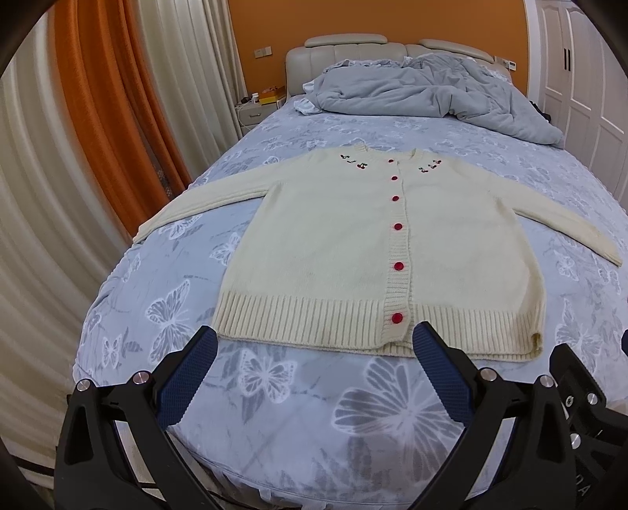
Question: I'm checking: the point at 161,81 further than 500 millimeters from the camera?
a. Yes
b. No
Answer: a

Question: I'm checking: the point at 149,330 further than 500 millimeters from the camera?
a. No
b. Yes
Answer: a

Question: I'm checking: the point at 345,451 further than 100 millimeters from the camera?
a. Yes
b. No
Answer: a

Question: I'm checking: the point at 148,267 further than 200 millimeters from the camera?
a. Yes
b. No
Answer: a

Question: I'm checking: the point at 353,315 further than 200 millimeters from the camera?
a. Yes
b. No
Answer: a

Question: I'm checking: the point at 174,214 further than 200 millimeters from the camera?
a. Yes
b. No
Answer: a

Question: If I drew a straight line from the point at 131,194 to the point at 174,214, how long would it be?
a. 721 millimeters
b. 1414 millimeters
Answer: a

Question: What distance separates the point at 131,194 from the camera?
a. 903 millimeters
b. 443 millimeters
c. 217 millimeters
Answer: a

